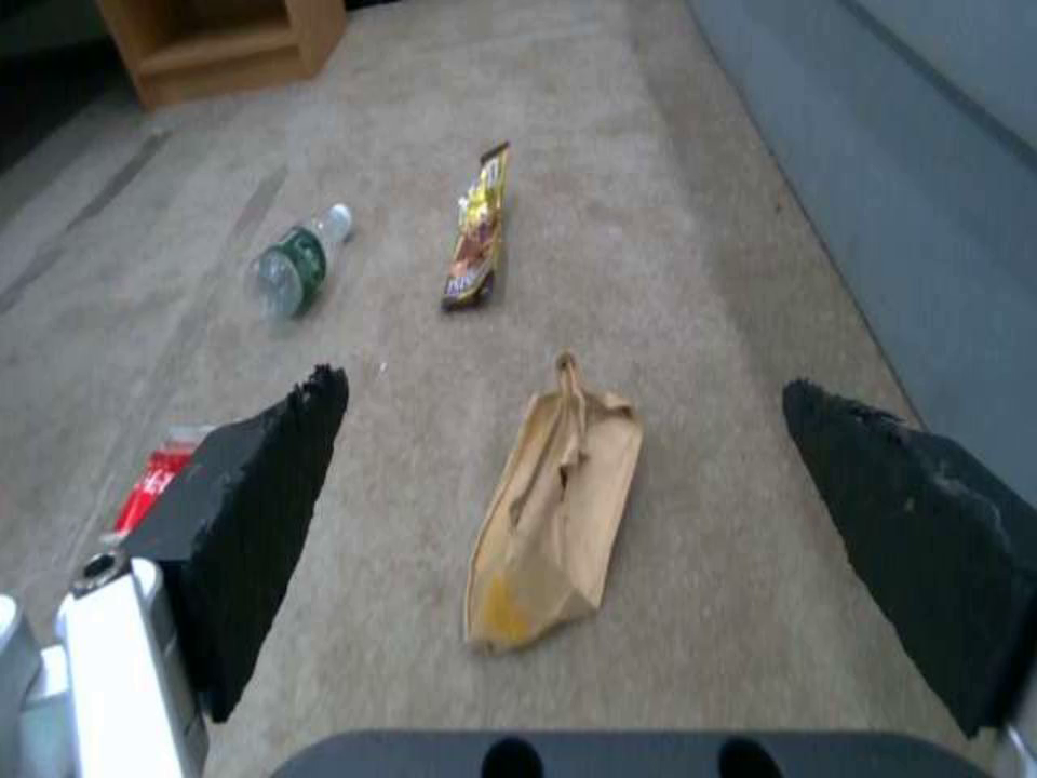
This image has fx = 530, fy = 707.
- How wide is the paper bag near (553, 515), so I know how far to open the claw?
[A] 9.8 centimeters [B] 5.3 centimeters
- A
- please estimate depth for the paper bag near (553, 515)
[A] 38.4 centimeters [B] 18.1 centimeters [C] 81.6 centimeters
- A
